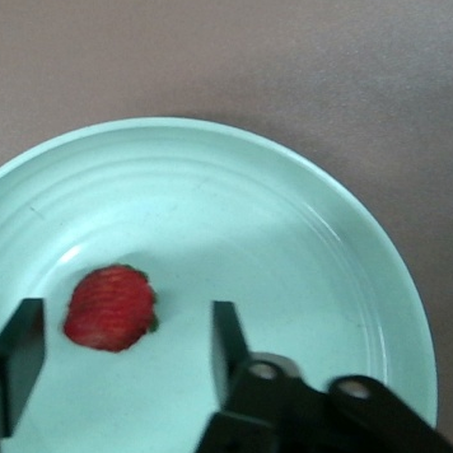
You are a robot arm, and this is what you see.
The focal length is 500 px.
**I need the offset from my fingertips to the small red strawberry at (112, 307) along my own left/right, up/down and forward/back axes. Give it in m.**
left by 0.005; up by 0.010; forward by 0.005

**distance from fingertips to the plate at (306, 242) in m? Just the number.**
0.079

